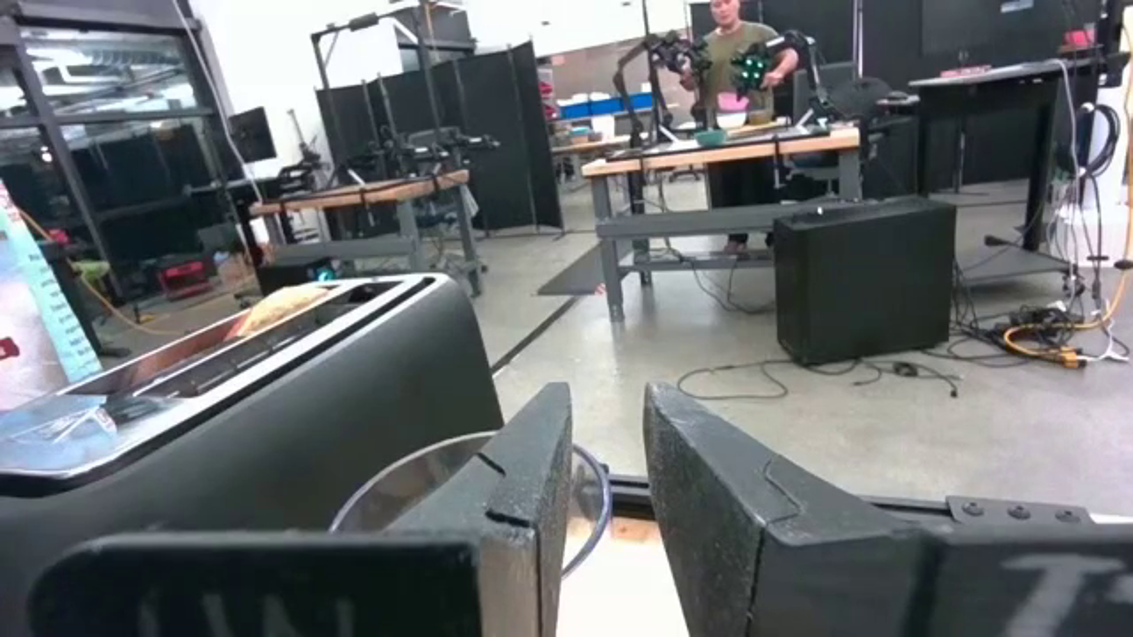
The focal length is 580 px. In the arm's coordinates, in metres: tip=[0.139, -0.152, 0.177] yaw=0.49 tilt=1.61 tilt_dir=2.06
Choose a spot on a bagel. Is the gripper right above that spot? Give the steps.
Bagel: pixel (291, 305)
Going straight down, the gripper lands at: (635, 562)
Gap right in the picture ≈ -0.166 m
Gap up in the picture ≈ 0.202 m
Picture right, in the arm's axes = (cos(yaw), sin(yaw)) = (cos(0.49), sin(0.49)) = (0.882, 0.471)
Picture up, in the arm's axes = (-sin(yaw), cos(yaw)) = (-0.471, 0.882)
Move = gap right * picture right + gap up * picture up = -0.166 * (0.882, 0.471) + 0.202 * (-0.471, 0.882) = (-0.242, 0.100) m
Goal = tip + move = (0.139, -0.152) + (-0.242, 0.100) = (-0.103, -0.052) m
Distance to move = sqrt((-0.242)^2 + 0.100^2) = 0.262 m
Lined up (within 0.02 m)? 0.262 >= 0.02, so no
